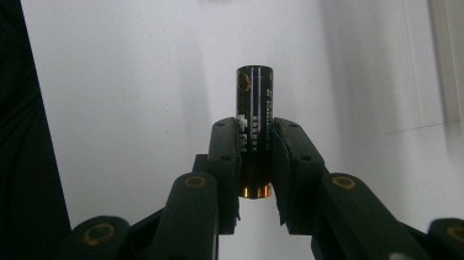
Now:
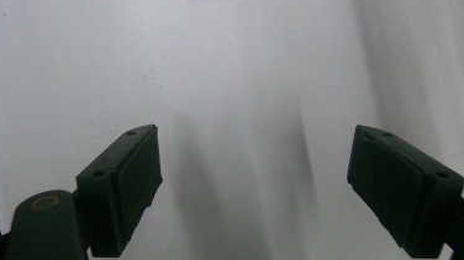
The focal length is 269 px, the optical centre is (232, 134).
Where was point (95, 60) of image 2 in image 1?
[129, 45]
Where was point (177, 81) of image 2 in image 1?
[186, 64]
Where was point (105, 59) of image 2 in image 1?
[136, 45]
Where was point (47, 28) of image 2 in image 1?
[97, 20]
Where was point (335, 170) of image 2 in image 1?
hidden
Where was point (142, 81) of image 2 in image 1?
[161, 62]
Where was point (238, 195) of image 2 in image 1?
hidden
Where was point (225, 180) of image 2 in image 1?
hidden
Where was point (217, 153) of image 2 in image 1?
[212, 118]
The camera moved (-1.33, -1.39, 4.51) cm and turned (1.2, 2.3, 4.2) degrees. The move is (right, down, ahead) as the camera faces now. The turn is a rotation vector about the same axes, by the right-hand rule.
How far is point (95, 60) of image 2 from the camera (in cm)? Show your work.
Same point in image 1: (129, 45)
Lens distortion: small
Corrected for the turn = (129, 45) rotated by (-1.2, -2.3, -4.2) degrees = (111, 58)
Disparity in x = 111 - 95 = 16 px
Pixels from centre = 111 - 232 = -121 px
Depth = (focal length × move right - pixels from centre × move ahead) / disparity = (269 × (-1.33) - (-121) × 4.51) / 16 = (-357.77 - (-545.71)) / 16 = 187.94 / 16 = 11.7 cm
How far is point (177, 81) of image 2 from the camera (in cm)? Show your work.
Same point in image 1: (186, 64)
Lens distortion: small
Corrected for the turn = (186, 64) rotated by (-1.2, -2.3, -4.2) degrees = (170, 73)
Disparity in y = 73 - 81 = -8 px, too small to triangulate
Depth ≈ 12.0 cm
